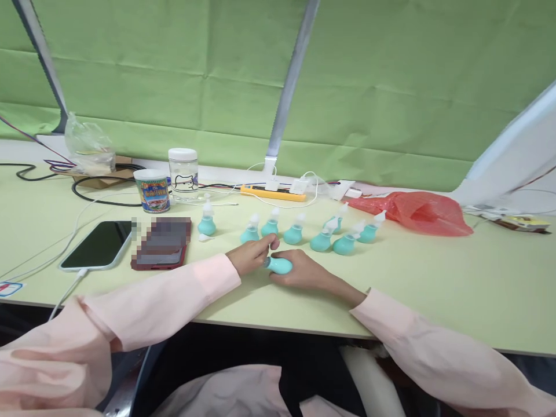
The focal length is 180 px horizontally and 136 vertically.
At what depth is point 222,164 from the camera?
25.10 inches

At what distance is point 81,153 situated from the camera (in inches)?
16.00

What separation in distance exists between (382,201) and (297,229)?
38.4 cm

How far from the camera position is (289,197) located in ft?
2.007

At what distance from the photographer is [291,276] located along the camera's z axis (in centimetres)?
26.4

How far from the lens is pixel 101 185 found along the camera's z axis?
46.1 cm

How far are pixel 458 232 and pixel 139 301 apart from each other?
2.573 ft

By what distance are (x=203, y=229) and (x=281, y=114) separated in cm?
57.5

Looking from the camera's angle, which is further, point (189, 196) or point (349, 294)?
point (189, 196)

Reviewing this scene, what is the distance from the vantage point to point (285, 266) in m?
0.279

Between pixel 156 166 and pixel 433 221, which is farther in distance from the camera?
pixel 433 221

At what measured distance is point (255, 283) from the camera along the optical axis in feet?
0.954

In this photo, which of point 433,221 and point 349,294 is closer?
point 349,294

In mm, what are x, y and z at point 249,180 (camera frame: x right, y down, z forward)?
(-110, -137, 677)

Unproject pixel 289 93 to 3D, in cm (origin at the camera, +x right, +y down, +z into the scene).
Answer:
(3.1, -47.8, 60.3)

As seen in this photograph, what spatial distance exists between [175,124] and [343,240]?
66.8 centimetres

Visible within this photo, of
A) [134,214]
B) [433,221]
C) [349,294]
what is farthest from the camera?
[433,221]

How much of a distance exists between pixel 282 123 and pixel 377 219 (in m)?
0.510

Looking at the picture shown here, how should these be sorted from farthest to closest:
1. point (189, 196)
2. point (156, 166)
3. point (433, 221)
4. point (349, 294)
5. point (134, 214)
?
1. point (433, 221)
2. point (156, 166)
3. point (189, 196)
4. point (134, 214)
5. point (349, 294)

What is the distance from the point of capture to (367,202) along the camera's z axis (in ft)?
2.208

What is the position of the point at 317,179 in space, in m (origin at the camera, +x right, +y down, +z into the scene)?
(0.124, -0.127, 0.657)

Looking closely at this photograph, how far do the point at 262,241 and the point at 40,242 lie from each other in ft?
1.664

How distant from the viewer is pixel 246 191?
0.604 m
